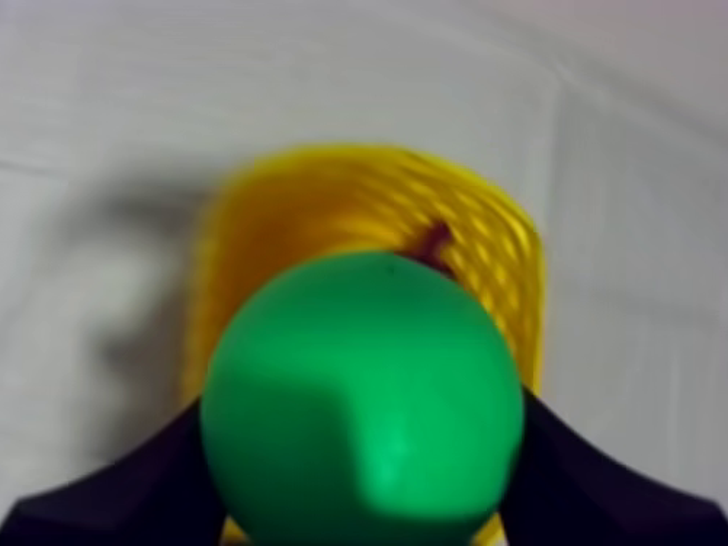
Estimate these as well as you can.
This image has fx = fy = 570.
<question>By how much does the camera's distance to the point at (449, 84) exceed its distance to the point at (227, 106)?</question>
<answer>Looks like 5.2 centimeters.</answer>
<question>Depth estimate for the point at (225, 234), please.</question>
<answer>Somewhere near 24.4 centimeters.</answer>
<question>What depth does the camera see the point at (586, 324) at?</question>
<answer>Approximately 41.5 centimeters.</answer>
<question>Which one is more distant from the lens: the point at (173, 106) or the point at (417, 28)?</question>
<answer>Farther: the point at (417, 28)</answer>
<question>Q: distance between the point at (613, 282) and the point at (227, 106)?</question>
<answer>Approximately 32.3 centimeters.</answer>
